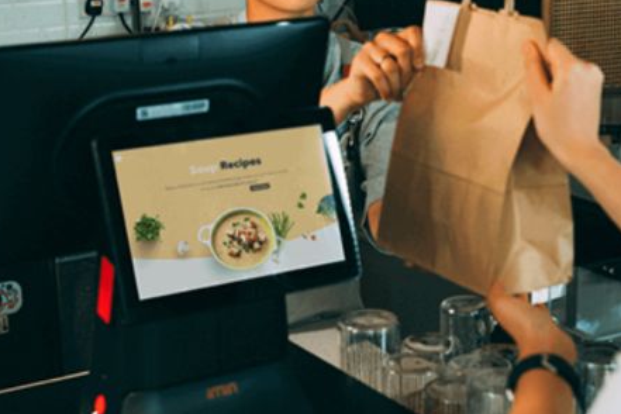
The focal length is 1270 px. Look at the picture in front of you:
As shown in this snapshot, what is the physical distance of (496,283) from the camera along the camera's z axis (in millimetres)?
1552

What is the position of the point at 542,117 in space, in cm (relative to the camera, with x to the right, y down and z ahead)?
(26, -10, 143)

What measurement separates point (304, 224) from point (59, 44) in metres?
0.31

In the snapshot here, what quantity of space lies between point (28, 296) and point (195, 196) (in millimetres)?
1943

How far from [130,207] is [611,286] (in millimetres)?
1673

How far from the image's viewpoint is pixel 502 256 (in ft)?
5.13

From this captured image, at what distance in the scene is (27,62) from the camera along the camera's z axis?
1279mm

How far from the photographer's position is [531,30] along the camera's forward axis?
4.99 ft

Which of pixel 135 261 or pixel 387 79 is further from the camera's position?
pixel 387 79

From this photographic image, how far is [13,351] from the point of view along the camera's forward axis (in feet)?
10.3

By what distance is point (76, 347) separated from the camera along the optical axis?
10.5 feet

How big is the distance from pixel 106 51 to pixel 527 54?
0.50 meters

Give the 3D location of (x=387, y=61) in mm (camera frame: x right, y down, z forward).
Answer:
(103, -193, 1671)

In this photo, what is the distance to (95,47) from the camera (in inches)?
51.7

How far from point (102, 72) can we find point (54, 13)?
2.50m

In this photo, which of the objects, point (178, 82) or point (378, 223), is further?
point (378, 223)

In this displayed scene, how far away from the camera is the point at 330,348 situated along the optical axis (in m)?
1.83

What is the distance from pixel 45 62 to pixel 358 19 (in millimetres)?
2985

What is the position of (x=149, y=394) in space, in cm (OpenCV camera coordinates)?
(-17, 20, 132)

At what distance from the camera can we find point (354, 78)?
69.2 inches

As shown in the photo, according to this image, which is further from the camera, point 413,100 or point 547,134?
point 413,100
